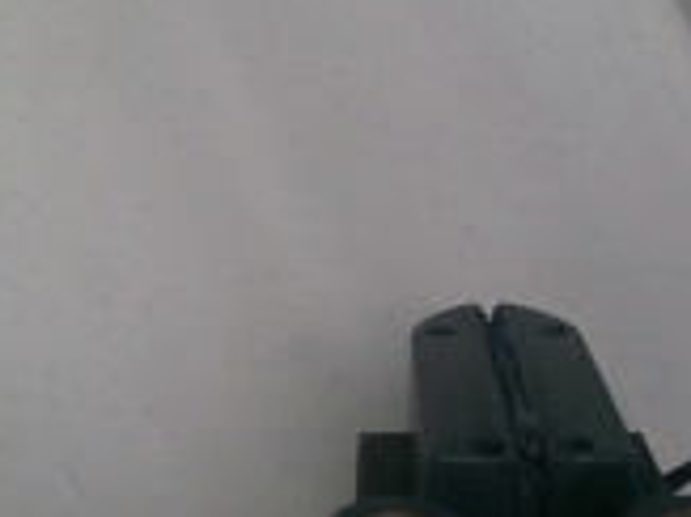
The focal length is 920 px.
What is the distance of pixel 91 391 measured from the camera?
0.112m

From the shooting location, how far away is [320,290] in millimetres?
117

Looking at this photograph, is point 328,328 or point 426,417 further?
point 328,328

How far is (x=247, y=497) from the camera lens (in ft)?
0.359

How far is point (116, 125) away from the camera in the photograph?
0.398 feet

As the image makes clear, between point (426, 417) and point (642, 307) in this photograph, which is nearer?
point (426, 417)

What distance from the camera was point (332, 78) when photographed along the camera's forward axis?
0.408 ft

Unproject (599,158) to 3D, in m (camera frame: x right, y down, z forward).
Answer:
(0.034, -0.013, 0.123)

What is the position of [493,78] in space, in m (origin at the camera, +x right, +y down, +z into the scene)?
(0.020, -0.024, 0.126)

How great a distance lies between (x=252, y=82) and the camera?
0.406 ft

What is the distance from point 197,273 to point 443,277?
0.031 metres

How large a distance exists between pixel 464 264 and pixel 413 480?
42 millimetres

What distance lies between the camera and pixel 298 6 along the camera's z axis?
0.127 meters

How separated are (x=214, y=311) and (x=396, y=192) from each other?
0.028m

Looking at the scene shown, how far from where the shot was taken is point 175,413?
112 mm

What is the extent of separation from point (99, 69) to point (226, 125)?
0.059 feet

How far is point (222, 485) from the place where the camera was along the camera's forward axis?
11.0cm

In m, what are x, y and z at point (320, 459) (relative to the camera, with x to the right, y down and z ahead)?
(-0.003, 0.024, 0.111)

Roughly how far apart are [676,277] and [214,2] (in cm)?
7.1

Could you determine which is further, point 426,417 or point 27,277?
point 27,277

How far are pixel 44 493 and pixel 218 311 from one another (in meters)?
0.029
